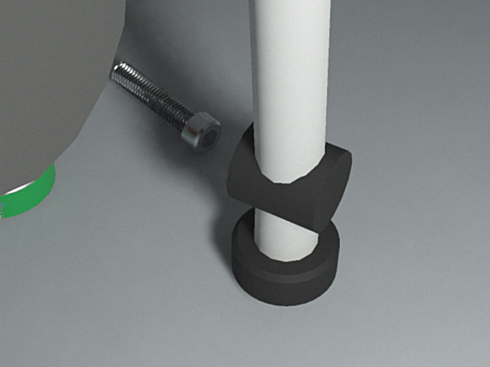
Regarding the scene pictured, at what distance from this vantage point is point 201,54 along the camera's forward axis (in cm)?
93.7

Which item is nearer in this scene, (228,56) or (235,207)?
(235,207)

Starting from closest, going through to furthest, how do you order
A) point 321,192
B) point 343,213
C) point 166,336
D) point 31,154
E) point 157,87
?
point 31,154
point 321,192
point 166,336
point 343,213
point 157,87

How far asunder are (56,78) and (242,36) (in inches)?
29.97

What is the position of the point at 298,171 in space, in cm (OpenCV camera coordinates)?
(3.4, -0.7, 66.5)

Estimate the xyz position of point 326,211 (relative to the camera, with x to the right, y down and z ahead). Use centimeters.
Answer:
(5.4, 1.8, 69.6)

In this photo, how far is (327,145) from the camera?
2.250 feet

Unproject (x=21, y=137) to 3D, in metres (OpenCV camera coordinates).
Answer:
(-0.042, -0.009, 0.199)

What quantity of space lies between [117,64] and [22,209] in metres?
0.162

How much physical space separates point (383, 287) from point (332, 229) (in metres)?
0.057

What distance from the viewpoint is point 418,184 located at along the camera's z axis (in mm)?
833

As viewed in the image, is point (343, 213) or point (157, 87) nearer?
point (343, 213)

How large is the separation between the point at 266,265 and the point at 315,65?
0.186 m

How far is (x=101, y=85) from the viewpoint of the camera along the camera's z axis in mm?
220

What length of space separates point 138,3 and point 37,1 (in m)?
0.812

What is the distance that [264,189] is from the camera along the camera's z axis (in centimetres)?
68.1

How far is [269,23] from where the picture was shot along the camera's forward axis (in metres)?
0.567

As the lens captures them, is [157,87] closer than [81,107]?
No

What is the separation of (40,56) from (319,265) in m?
0.551

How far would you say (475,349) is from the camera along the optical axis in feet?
2.389

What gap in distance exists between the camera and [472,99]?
90.1 cm

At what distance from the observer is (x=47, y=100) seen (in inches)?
8.00

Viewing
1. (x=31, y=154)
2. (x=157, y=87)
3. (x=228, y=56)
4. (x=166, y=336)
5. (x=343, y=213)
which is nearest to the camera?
(x=31, y=154)
